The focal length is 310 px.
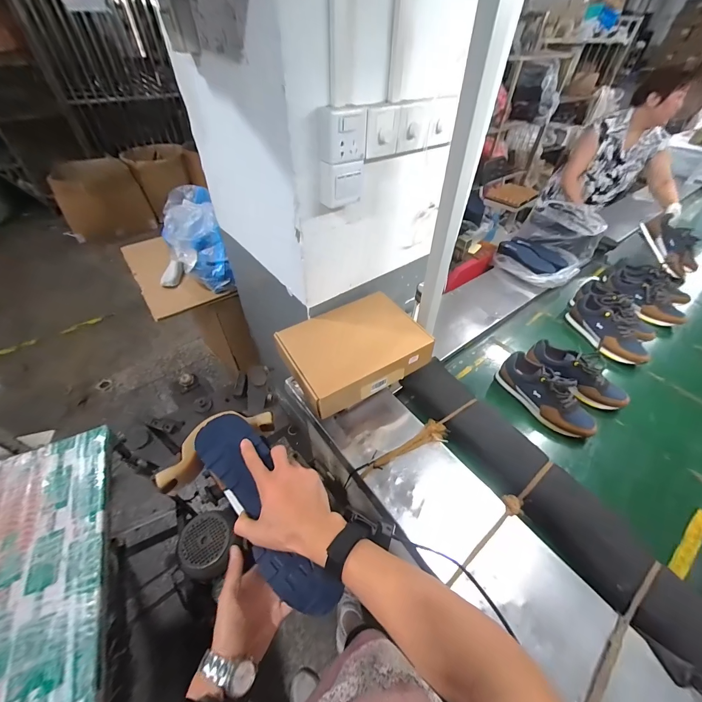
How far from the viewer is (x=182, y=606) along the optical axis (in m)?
1.143

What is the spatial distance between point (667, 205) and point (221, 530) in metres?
2.313

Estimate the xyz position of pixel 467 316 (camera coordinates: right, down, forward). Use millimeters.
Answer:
(490, -144, 1314)

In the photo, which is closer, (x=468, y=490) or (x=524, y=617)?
(x=524, y=617)

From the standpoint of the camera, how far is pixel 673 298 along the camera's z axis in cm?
122.7

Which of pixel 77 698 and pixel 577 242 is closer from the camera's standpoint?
pixel 77 698

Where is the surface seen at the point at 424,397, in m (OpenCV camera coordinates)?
(0.236, 0.150, 0.999)

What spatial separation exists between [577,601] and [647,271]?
1.355 metres

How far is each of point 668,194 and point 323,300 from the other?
1804mm

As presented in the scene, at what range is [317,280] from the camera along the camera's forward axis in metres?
0.836

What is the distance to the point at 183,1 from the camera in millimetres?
620

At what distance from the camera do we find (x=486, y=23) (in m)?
0.477

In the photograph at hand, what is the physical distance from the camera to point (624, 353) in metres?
1.082

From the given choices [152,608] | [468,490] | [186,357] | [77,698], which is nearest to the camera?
[77,698]

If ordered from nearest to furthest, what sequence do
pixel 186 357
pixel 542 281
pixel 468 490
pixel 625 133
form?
pixel 468 490 → pixel 542 281 → pixel 625 133 → pixel 186 357

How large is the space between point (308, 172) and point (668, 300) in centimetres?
147.5

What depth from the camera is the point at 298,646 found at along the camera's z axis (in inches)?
41.86

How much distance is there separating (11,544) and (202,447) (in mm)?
598

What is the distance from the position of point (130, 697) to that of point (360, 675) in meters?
1.068

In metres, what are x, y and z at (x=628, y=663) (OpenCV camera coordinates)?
(0.500, 0.562, 0.562)

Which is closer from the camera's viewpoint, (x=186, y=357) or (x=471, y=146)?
(x=471, y=146)

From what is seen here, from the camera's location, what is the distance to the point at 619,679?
0.550m

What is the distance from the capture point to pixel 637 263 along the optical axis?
148.2 cm
